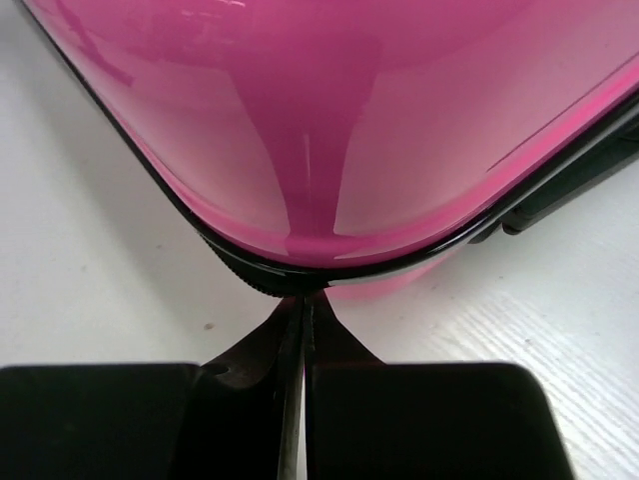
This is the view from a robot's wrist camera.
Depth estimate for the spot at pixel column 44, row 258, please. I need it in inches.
11.3
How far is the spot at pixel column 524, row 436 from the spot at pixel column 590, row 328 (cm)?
22.6
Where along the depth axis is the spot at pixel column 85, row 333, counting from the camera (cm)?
25.7
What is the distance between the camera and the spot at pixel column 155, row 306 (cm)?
25.7
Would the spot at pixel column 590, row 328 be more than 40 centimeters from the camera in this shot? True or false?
false
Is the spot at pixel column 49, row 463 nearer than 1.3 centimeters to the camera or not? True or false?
false
